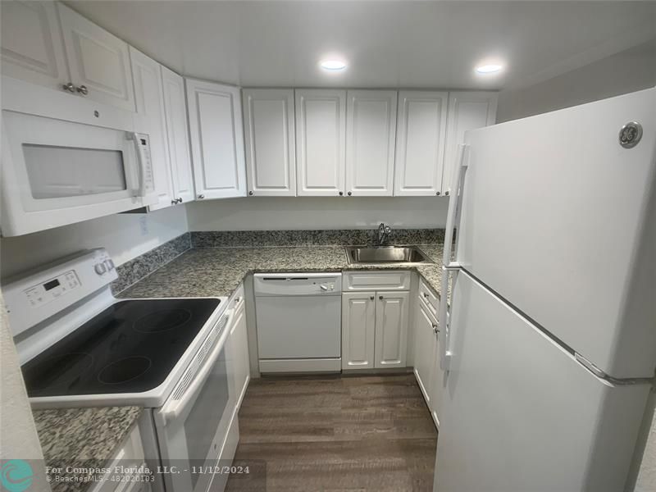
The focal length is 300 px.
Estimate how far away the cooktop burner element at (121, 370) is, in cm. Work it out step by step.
Edges: (98, 378), (150, 361)
True size ≈ 19.0 cm
Apparent size = sqrt((150 - 98)^2 + (378 - 361)^2) = 55 px
Distance = focal length * true size / apparent size = 300 * 19.0 / 55 = 103.6 cm
